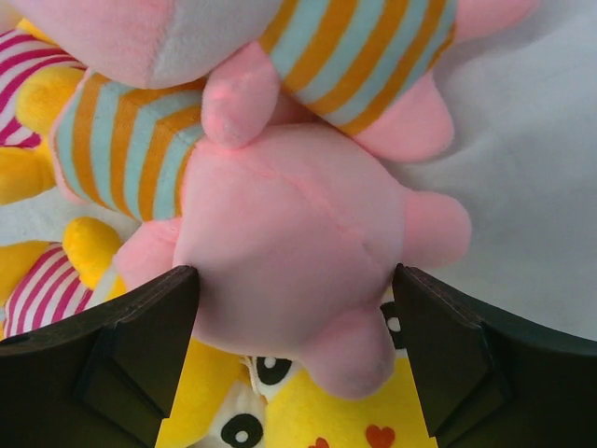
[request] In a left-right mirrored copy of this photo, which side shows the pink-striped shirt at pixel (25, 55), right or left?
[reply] right
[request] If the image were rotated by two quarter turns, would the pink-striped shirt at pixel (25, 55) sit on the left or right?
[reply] right
